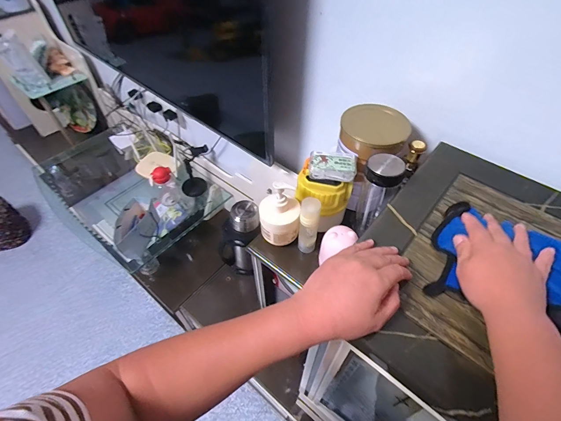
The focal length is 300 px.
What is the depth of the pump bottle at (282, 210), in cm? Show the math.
Edge pixels: (279, 181), (274, 245)
Real span ≈ 11.9 cm
Apparent span = √((279 - 274)² + (245 - 181)²) = 64 px
Distance = focal length × real span / apparent span = 300 × 11.9 / 64 = 55.8 cm
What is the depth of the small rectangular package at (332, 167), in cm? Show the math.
Edge pixels: (308, 165), (356, 169)
Real span ≈ 8.9 cm
Apparent span = √((356 - 308)² + (169 - 165)²) = 48 px
Distance = focal length × real span / apparent span = 300 × 8.9 / 48 = 55.6 cm
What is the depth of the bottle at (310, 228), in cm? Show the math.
Edge pixels: (311, 197), (306, 253)
Real span ≈ 10.6 cm
Apparent span = √((311 - 306)² + (253 - 197)²) = 56 px
Distance = focal length × real span / apparent span = 300 × 10.6 / 56 = 56.8 cm
